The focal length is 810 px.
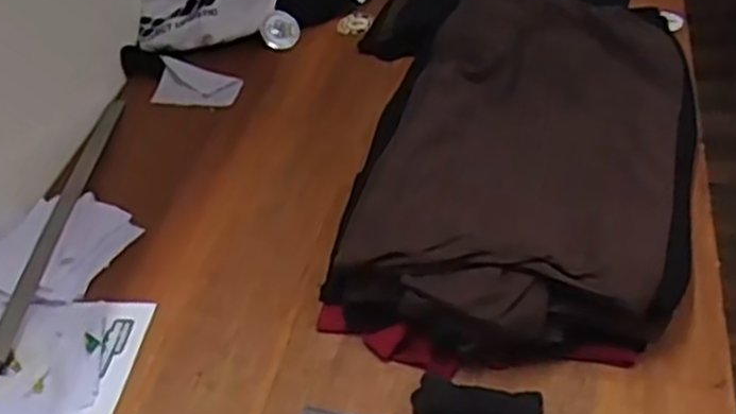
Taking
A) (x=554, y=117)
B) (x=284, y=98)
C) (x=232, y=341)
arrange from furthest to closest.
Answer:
(x=284, y=98) > (x=554, y=117) > (x=232, y=341)

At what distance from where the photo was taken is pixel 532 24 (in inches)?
41.54

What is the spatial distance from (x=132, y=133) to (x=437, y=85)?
49.6 cm

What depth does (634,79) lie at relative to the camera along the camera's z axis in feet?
3.378

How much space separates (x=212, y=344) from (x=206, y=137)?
0.431 meters

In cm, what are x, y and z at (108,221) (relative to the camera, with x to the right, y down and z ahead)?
(-33.4, 1.8, 106.3)

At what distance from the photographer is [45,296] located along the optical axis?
99.5 centimetres

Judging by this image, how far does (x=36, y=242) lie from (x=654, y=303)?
0.743 m

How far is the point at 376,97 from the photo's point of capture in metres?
1.275

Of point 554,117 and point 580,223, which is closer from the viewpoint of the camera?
point 580,223

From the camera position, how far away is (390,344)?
0.880 metres

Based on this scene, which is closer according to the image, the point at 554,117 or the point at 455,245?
the point at 455,245

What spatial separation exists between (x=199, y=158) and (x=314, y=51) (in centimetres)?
26.4

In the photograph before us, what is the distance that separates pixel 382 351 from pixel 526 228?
0.669ft

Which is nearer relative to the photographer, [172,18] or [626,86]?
[626,86]

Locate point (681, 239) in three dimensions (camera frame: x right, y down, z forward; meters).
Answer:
(0.355, 0.037, 0.907)

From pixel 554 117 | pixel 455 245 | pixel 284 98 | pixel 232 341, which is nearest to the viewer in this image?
pixel 455 245

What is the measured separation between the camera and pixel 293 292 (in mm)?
987

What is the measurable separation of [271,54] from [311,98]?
0.112 m

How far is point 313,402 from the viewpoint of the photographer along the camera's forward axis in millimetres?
848

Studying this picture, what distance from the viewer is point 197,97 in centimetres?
127.3

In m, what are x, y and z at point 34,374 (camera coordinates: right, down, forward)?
(-0.371, 0.186, 0.924)

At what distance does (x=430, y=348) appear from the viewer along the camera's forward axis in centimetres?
85.9
